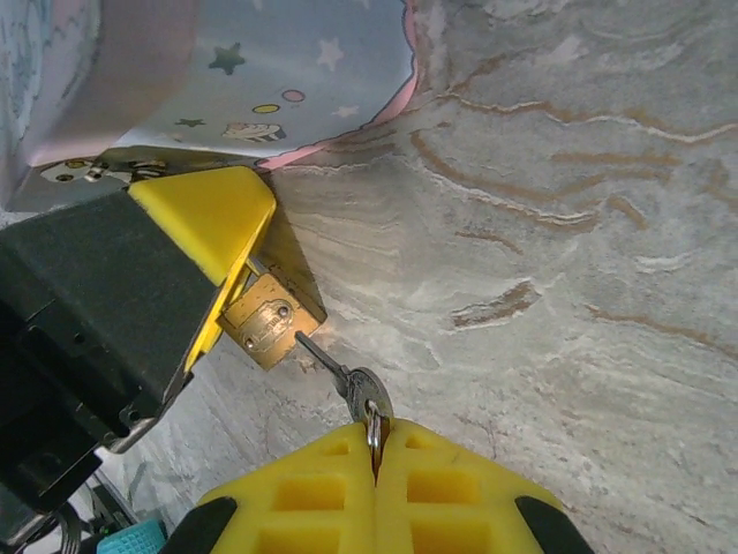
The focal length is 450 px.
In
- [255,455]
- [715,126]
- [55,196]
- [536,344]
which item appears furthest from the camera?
[255,455]

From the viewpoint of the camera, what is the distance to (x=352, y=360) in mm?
146

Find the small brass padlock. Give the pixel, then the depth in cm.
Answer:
(271, 327), 15.2 cm

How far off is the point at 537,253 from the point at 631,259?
1.8cm

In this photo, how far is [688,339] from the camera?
7.8 centimetres

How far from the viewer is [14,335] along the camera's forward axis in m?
0.120

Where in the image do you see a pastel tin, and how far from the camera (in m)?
(290, 69), 0.091 m

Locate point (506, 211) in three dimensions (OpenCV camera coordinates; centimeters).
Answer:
(3.1, -1.5, 10.1)

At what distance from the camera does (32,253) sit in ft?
0.384

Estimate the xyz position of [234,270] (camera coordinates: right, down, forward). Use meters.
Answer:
(-0.040, -0.002, 0.132)

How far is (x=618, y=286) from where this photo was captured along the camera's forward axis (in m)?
0.086

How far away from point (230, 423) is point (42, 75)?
0.549ft

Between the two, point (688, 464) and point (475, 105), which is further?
point (475, 105)

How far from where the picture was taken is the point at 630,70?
0.265 feet

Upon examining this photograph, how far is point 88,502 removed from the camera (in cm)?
47.6

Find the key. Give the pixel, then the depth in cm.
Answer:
[366, 398], 9.2 cm

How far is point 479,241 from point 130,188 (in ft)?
0.305

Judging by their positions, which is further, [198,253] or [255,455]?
[255,455]

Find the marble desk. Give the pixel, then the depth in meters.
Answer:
(577, 231), 0.090 meters

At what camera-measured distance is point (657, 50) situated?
7.7 cm

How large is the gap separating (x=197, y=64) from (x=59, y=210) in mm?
66
